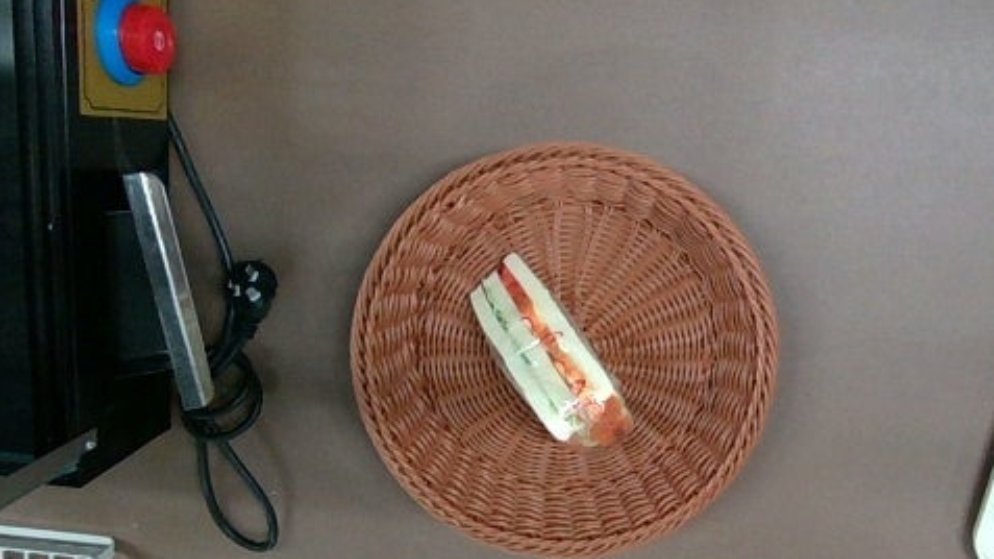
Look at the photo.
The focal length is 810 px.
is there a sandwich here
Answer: Yes
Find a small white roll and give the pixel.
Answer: I can't spot any small white roll.
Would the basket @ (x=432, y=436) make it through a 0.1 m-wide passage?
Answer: No
